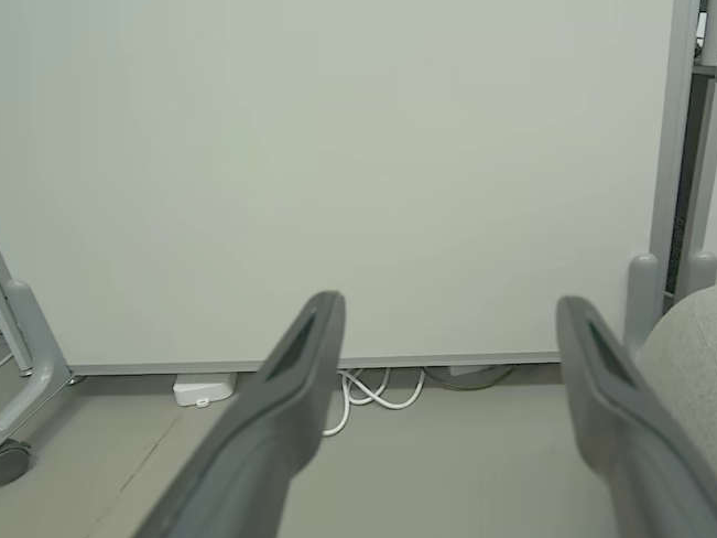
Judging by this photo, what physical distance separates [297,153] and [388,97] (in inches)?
5.61

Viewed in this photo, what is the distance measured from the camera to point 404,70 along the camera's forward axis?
65.7cm

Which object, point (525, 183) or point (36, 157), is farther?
point (36, 157)

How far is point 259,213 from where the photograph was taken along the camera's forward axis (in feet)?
2.576

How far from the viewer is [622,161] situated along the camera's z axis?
0.644 metres

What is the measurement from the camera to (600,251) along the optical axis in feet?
2.309

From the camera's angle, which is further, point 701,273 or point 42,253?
point 42,253

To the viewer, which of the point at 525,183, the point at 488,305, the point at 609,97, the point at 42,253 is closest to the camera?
the point at 609,97

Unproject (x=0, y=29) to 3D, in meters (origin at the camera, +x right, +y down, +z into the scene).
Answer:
(-0.442, -0.298, 0.744)

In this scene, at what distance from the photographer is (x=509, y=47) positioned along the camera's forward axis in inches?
24.34

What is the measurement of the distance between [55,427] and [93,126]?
513 millimetres

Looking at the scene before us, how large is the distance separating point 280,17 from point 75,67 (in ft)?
0.914

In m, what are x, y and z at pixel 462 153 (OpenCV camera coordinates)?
(0.132, -0.148, 0.686)

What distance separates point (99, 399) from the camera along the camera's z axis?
1016mm

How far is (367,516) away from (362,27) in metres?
0.602

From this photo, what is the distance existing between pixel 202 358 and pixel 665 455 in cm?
91.9

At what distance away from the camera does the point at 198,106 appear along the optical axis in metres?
0.734

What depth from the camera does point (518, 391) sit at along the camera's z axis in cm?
83.9

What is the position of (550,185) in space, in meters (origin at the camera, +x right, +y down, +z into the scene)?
(0.249, -0.109, 0.679)

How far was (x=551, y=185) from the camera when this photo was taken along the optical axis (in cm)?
67.9

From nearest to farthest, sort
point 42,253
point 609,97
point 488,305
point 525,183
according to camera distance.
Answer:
point 609,97 < point 525,183 < point 488,305 < point 42,253

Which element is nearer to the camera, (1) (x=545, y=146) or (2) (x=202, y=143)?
(1) (x=545, y=146)

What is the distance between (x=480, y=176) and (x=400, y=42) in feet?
0.624
